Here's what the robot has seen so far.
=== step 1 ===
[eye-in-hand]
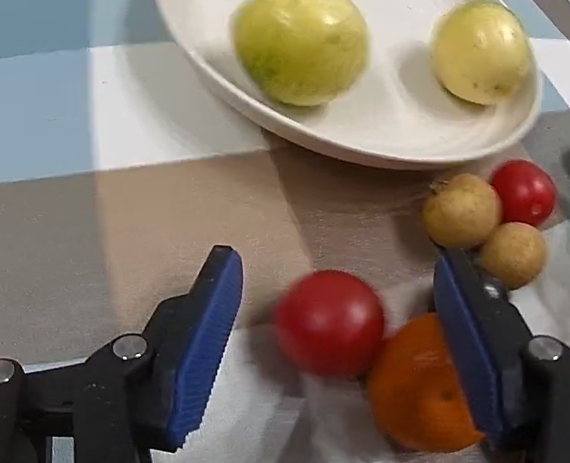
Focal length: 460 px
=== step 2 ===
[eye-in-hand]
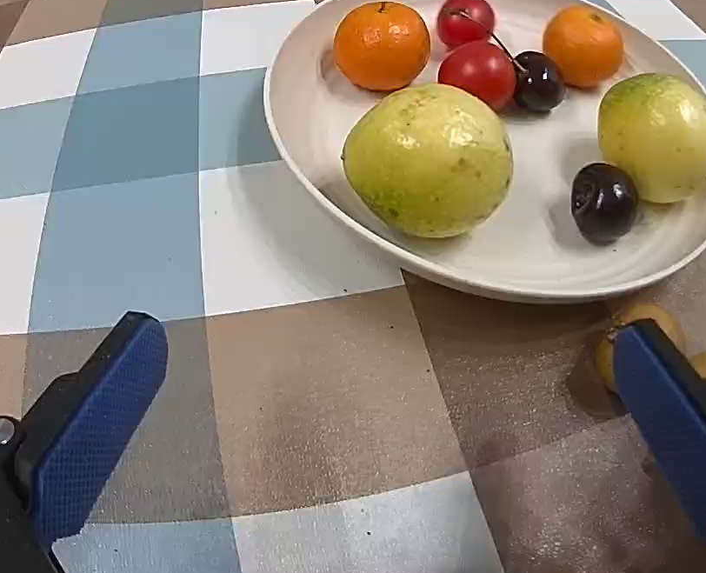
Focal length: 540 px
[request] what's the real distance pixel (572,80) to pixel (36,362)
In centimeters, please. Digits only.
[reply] 31.5
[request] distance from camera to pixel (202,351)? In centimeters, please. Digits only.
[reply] 20.6
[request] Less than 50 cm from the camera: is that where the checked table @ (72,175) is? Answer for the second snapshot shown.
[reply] yes
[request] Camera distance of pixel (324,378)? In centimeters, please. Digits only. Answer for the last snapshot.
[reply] 20.3
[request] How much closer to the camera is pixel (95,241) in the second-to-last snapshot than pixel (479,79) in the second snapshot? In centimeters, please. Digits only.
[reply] 6.6
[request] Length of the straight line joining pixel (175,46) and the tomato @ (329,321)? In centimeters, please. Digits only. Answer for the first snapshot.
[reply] 17.9
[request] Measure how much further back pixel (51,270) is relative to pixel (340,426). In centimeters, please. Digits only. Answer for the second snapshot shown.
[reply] 3.0
